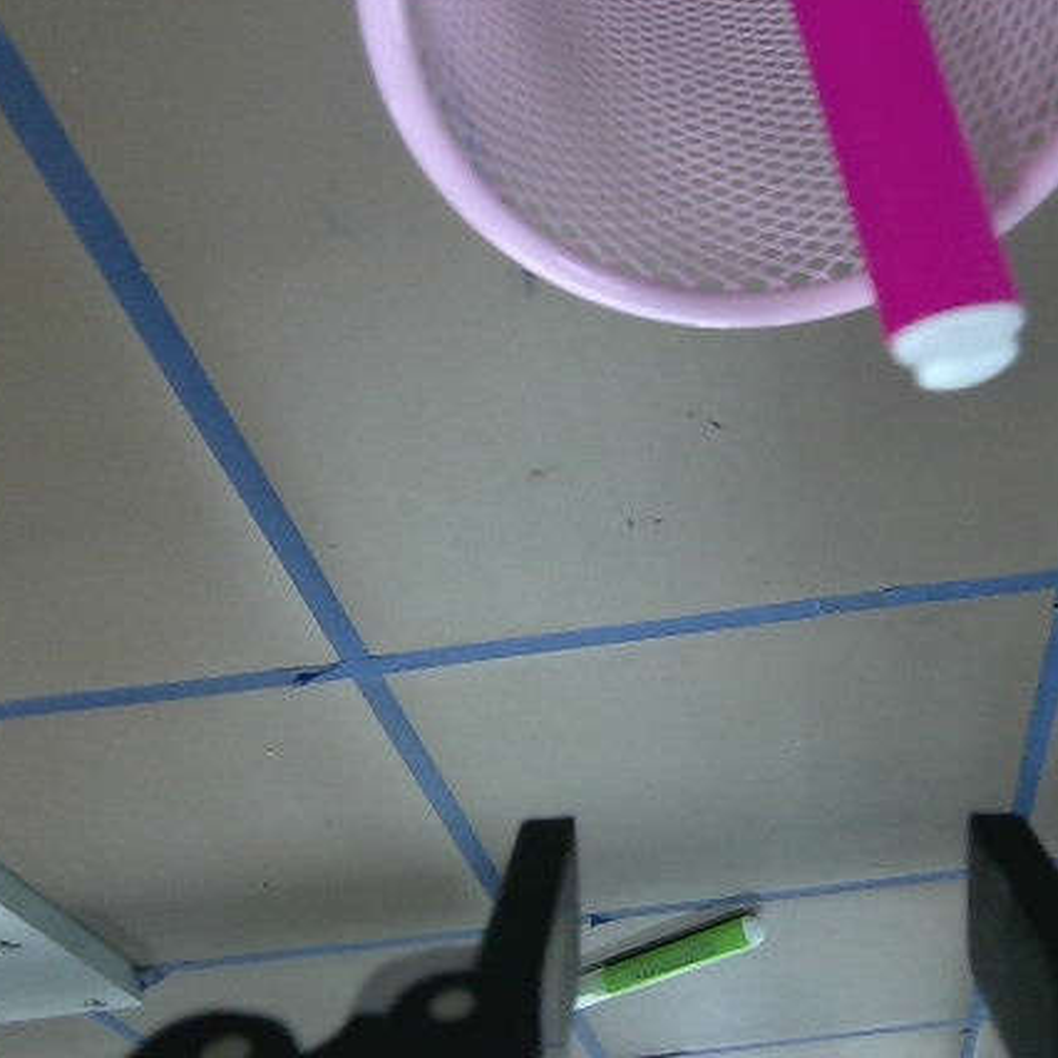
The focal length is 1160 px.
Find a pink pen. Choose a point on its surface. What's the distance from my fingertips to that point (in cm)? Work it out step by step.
Where the fingertips would meet: at (770, 877), depth ≈ 16.0 cm
Pink pen: at (932, 249), depth ≈ 11.2 cm
Ahead = object depth − fingertip depth = 11.2 − 16.0 = -4.8 cm
Right of the fingertips ≈ 1.2 cm
Down from the fingertips ≈ -7.8 cm
Straight-line distance = √(ahead² + right² + down²) = √((-4.8)² + 1.2² + (-7.8)²) = 9.2 cm
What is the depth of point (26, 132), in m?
0.24
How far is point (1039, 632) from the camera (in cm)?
40.7
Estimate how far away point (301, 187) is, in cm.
25.2
